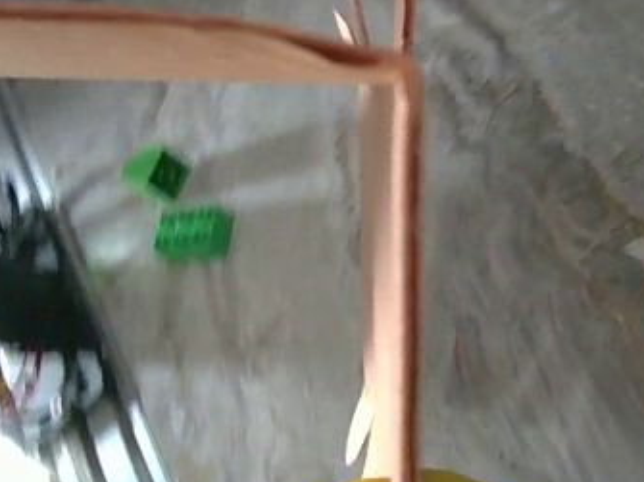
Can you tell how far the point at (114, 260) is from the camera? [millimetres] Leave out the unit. 563
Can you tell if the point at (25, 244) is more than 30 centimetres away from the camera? yes
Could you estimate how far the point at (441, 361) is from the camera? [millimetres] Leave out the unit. 405
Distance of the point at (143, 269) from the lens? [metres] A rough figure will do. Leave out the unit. 0.54
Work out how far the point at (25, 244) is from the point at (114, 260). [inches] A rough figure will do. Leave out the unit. 4
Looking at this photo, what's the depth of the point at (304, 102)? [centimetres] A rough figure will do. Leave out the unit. 53
